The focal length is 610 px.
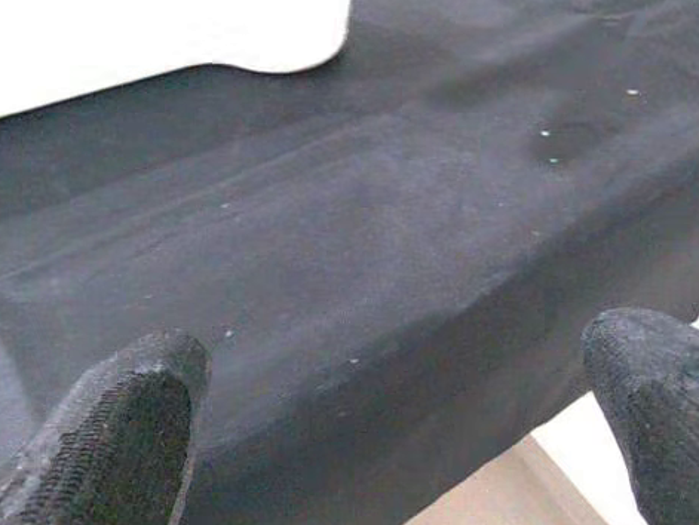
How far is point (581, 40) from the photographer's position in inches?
12.40

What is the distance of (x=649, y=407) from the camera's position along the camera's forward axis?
7.9 centimetres

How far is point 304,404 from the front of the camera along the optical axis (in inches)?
7.40

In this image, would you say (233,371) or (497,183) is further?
(497,183)

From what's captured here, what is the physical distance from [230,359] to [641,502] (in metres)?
0.132

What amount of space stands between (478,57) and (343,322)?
167mm

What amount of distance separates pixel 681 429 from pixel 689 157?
233 mm

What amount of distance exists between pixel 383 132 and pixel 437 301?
3.31 inches

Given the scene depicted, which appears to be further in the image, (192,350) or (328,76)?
(328,76)

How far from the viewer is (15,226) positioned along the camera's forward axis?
0.693 feet

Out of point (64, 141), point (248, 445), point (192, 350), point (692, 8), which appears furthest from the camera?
point (692, 8)

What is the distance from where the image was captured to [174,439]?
0.081 meters

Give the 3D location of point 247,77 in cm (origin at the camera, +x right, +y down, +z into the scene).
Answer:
(-4.5, -8.1, 26.9)

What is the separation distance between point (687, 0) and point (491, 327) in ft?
0.838

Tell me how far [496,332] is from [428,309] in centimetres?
3.3

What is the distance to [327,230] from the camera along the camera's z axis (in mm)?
224

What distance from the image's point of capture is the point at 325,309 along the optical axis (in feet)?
0.672

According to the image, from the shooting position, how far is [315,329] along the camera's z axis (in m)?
0.200

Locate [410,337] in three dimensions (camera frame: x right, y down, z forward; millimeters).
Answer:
(20, 25, 205)

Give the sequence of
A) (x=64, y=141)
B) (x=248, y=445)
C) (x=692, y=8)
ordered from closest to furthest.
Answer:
(x=248, y=445) < (x=64, y=141) < (x=692, y=8)

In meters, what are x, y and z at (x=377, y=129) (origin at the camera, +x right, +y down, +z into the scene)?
(0.011, -0.056, 0.259)

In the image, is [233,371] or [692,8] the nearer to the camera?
[233,371]

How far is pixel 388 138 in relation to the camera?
0.257 metres
